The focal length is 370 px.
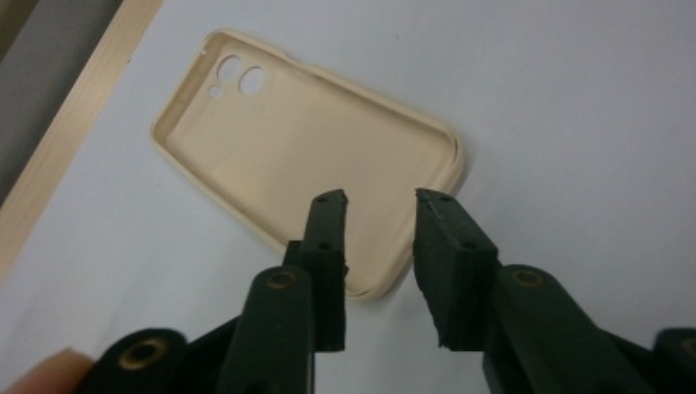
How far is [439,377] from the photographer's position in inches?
5.25

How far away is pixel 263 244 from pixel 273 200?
0.022 m

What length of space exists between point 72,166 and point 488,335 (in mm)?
291

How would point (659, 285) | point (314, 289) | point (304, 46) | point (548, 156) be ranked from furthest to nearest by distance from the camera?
point (304, 46)
point (548, 156)
point (659, 285)
point (314, 289)

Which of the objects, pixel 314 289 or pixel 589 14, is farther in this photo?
pixel 589 14

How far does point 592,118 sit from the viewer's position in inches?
5.30

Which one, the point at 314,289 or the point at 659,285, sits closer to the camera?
the point at 314,289

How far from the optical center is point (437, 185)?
0.147 meters

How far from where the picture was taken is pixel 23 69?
71.31 inches

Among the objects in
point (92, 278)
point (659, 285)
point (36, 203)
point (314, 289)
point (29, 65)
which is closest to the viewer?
point (314, 289)

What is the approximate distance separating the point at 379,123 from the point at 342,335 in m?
0.108

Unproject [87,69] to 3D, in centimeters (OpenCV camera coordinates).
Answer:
(-23.0, -11.3, 32.6)

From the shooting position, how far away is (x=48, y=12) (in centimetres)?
184.7

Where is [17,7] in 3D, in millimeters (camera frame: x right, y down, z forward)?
(-1024, -588, 1148)

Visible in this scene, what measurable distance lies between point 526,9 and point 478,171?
2.92 inches

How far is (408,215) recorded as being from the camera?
0.490ft

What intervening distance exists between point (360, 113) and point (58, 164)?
0.903ft

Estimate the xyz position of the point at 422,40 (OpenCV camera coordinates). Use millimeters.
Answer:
(35, -73, 171)

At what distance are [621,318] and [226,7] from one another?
10.16 inches

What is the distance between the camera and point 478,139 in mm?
149

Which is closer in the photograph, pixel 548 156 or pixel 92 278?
pixel 548 156

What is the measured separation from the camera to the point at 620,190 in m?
0.126

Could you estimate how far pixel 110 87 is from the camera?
0.993 ft
